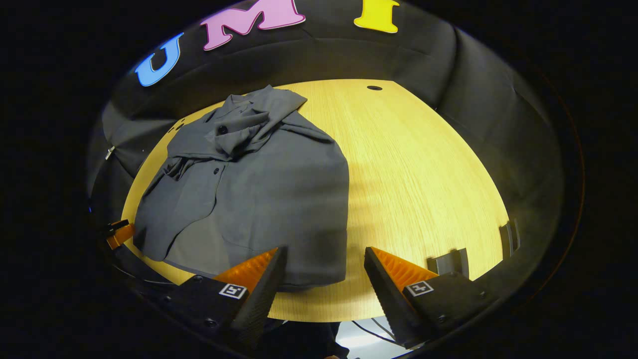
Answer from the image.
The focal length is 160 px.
From the viewpoint of this photo, the shirt seen at (259,199) is 20.7cm away.
The z-distance from the camera to the spot at (189,178) is 26.4cm.
The spot at (329,294) and the shirt seen at (259,199) sit about 16.2cm from each other.
The straight-line distance between the spot at (409,253) and the spot at (445,147) is 24.3cm.
Between the spot at (431,124) and the spot at (409,253), the greater distance from the camera belongs to the spot at (431,124).
A string stretched from the spot at (431,124) to the spot at (291,151) would measure 32.8cm.
